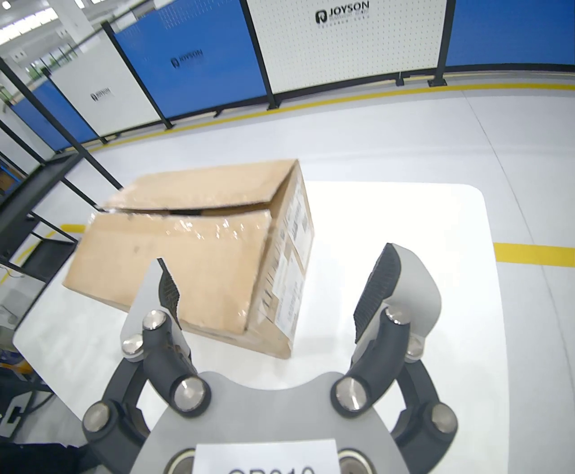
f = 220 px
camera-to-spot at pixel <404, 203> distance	411mm
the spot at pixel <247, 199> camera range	250mm
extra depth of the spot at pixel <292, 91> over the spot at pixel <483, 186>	1139mm
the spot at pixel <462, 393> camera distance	239mm
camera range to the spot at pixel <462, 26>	1425mm
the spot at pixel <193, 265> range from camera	225mm
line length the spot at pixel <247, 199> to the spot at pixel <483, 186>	1344mm
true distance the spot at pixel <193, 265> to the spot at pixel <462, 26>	2454mm
